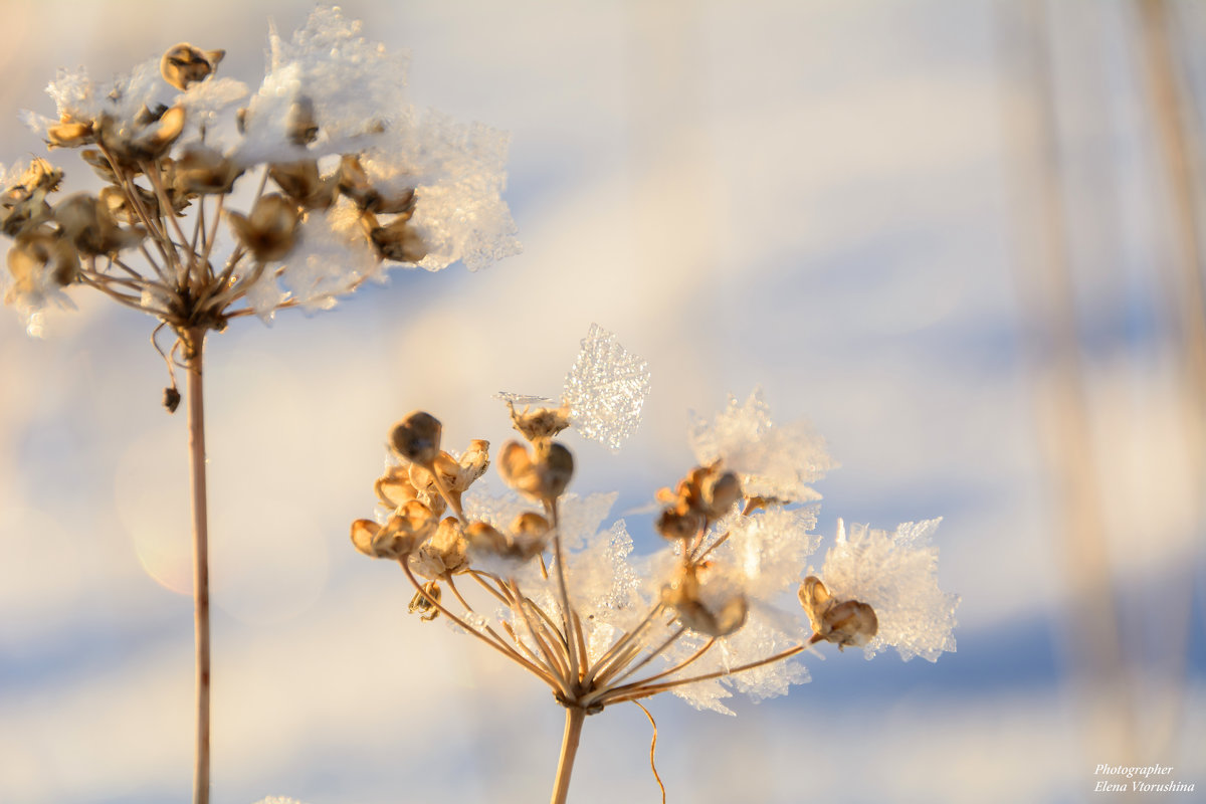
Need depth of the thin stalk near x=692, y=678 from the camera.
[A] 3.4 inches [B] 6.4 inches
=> [A]
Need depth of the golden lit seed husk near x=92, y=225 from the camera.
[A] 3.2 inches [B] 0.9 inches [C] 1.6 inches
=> [A]
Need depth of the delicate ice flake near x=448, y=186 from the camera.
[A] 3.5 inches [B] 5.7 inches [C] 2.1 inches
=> [A]
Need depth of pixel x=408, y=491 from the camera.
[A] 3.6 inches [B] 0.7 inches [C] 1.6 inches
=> [A]
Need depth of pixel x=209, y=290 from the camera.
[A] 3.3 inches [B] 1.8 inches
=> [A]
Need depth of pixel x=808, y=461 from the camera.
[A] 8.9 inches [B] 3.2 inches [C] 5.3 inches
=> [B]
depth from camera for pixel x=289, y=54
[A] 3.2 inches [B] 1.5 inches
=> [A]
